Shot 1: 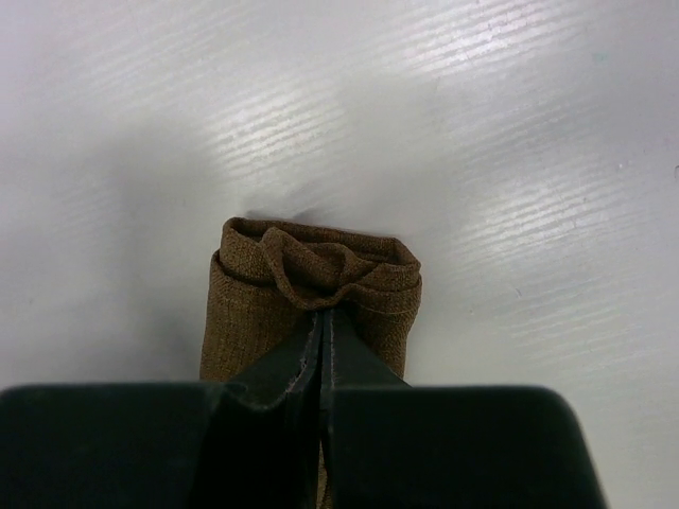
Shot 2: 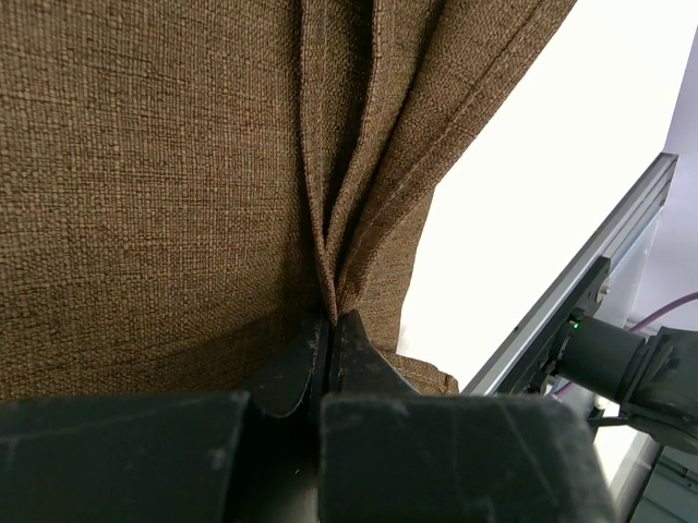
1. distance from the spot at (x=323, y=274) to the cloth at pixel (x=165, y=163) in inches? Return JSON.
{"answer_in": 2.1}
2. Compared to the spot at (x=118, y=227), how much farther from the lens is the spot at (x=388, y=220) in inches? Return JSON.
{"answer_in": 1.9}
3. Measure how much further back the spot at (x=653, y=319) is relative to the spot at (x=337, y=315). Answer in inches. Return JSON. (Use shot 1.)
{"answer_in": 0.8}
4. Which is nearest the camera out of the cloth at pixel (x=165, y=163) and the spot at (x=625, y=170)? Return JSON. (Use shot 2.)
{"answer": "cloth at pixel (x=165, y=163)"}
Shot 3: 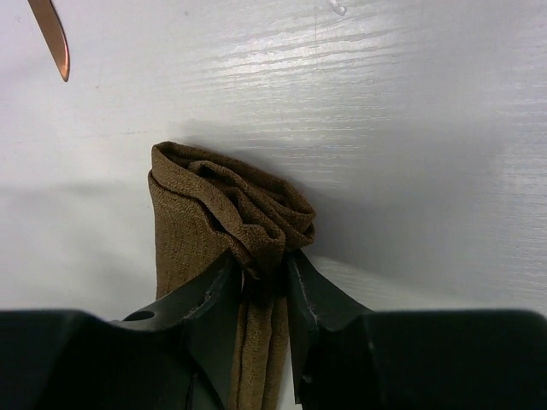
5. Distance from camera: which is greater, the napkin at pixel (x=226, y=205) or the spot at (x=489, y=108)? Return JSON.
{"answer": "napkin at pixel (x=226, y=205)"}
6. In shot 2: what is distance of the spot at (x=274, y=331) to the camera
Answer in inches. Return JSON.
{"answer_in": 5.1}
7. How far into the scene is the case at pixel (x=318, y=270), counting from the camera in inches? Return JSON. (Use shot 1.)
{"answer_in": 5.2}
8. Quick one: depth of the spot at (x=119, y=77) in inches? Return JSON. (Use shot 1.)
{"answer_in": 5.7}
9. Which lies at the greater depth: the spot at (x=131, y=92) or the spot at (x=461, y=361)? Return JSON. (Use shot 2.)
{"answer": "spot at (x=461, y=361)"}
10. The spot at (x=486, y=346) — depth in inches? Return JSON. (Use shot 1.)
{"answer_in": 6.3}
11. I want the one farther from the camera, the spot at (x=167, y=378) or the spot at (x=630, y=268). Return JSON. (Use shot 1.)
{"answer": "spot at (x=167, y=378)"}
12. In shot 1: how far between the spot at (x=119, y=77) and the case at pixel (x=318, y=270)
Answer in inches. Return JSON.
{"answer_in": 3.8}
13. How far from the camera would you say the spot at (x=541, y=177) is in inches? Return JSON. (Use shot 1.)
{"answer_in": 5.4}
